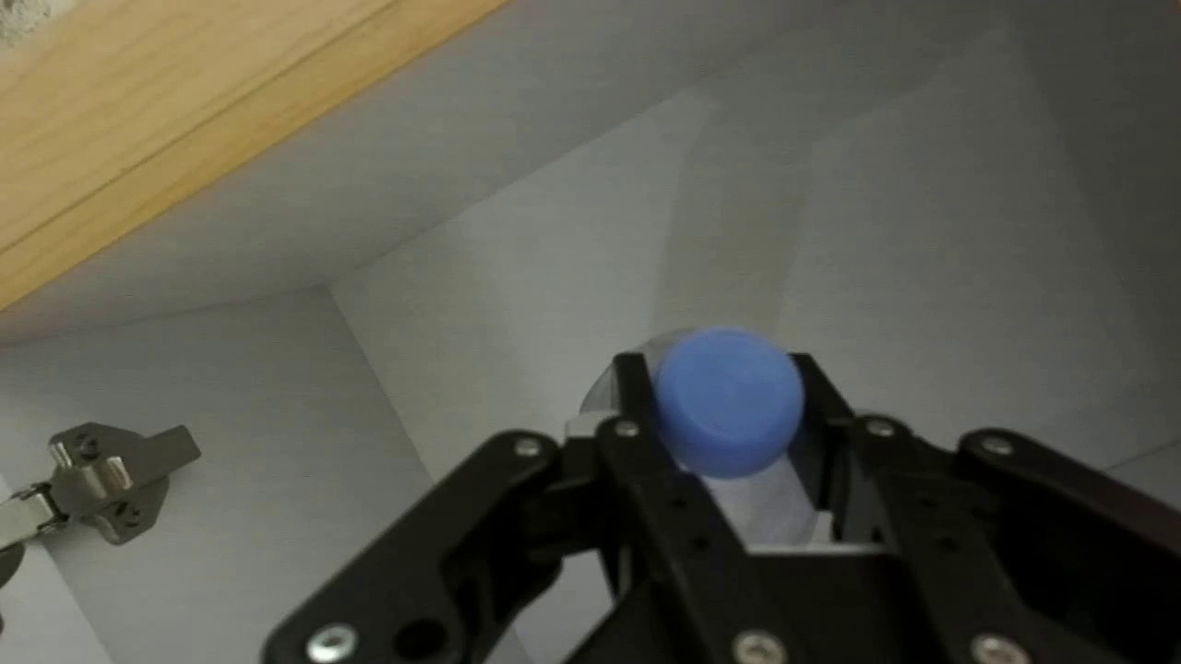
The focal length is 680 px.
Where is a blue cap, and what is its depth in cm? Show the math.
Position in the image: (727, 376)
Edge pixels: (729, 328), (729, 477)
Size in pixels = 477 − 328 = 149 px
Physical size ≈ 3.3 cm
Distance = focal length × physical size / size in pixels = 680 × 3.3 / 149 = 15.1 cm
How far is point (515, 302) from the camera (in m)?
0.484
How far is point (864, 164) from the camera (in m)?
0.444
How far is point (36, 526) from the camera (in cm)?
22.7
